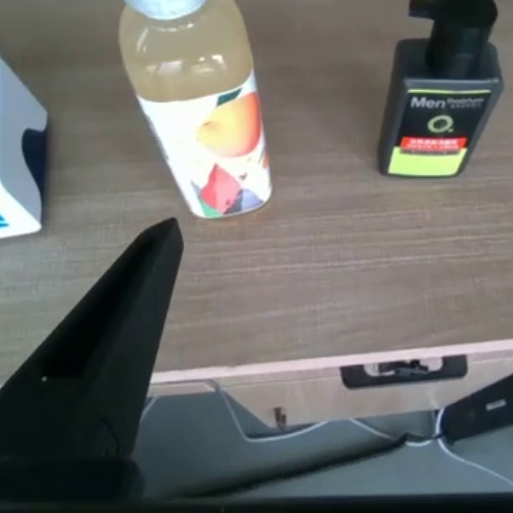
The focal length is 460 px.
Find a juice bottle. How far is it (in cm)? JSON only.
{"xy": [198, 121], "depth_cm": 24.8}
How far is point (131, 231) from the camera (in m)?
0.33
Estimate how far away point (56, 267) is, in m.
0.32
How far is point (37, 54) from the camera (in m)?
0.40
